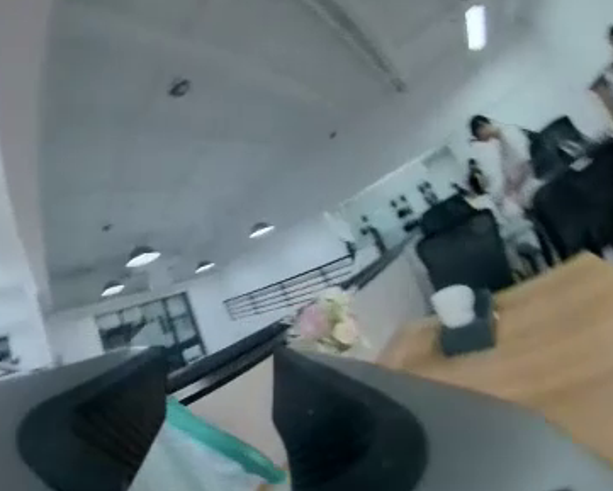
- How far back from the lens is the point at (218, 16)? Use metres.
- About 1.846 metres.
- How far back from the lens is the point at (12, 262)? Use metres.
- About 2.557 metres.
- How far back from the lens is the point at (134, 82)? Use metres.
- About 1.992 metres.
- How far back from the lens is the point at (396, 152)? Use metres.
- About 5.321 metres.
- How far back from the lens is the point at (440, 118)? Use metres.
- About 4.738 metres.
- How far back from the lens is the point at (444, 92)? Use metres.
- About 4.552 metres.
